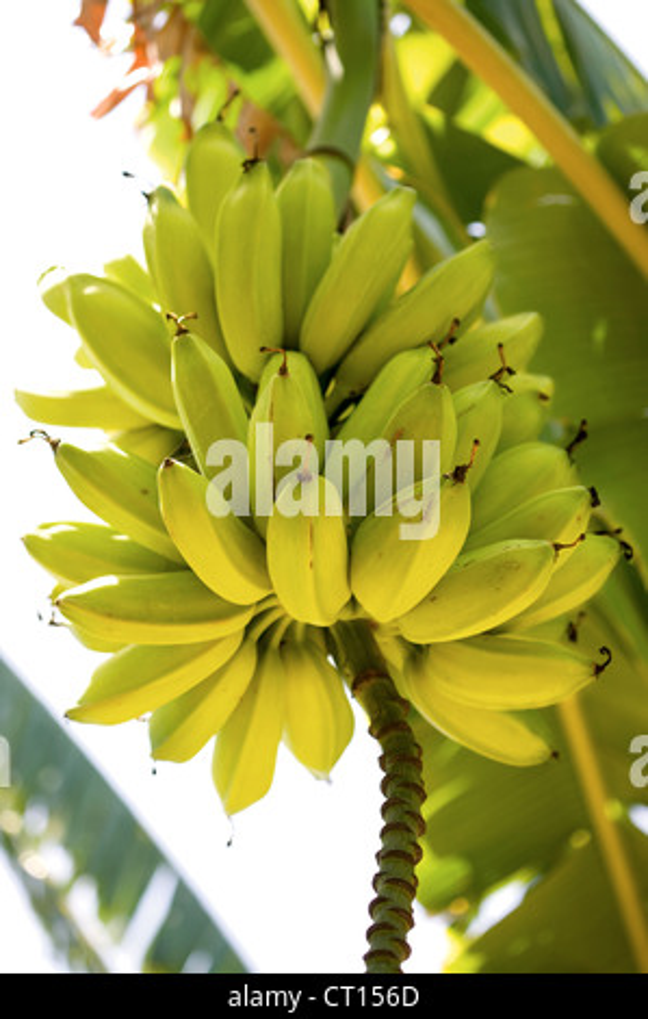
Guess how far the banana at column 250, row 269 is from the lens. Use millimetres. Depth: 1058 millimetres.
Guess how far the banana stem at column 395, row 796 is from the lens. Use millimetres. Depth: 904 millimetres.
Guess how far point column 503, row 653 is from the lens. Use millimetres. Depth: 988 millimetres.
